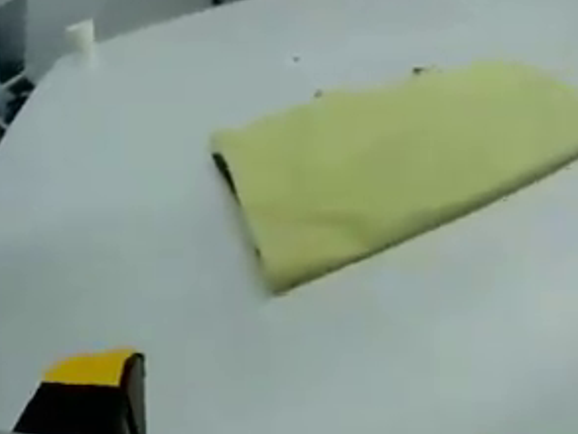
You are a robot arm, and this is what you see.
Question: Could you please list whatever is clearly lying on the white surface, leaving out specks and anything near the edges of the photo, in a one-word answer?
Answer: Cloth

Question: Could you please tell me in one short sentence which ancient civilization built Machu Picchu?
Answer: Machu Picchu was built by the Inca.

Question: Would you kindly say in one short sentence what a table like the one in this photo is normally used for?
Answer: It is used to hold things at a convenient height.

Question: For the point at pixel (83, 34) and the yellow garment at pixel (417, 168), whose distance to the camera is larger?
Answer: the point at pixel (83, 34)

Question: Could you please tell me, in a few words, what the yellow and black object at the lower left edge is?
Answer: Part of the gripper

